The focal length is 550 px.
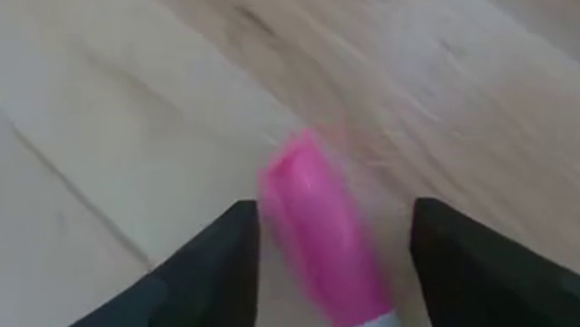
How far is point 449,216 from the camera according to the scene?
0.277 ft

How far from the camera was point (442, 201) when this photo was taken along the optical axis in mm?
85

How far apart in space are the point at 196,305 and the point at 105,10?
0.187 feet

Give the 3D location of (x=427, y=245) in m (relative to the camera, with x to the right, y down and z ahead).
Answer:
(0.021, 0.012, 0.084)

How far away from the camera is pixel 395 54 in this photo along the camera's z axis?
3.54 inches

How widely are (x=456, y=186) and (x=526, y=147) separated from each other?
13mm

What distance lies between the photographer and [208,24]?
9.3 cm

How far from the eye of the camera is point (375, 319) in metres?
0.081

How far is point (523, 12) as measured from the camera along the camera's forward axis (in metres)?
0.088

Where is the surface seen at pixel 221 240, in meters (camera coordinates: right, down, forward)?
(-0.010, 0.011, 0.083)

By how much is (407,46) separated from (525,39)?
19 mm

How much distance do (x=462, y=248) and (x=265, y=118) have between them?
0.036m

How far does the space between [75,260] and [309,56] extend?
0.167 feet

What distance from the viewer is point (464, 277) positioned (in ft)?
0.258

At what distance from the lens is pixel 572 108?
87 mm

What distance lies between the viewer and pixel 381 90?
0.089m

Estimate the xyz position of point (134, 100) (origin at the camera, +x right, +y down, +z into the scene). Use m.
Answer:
(-0.027, -0.011, 0.093)
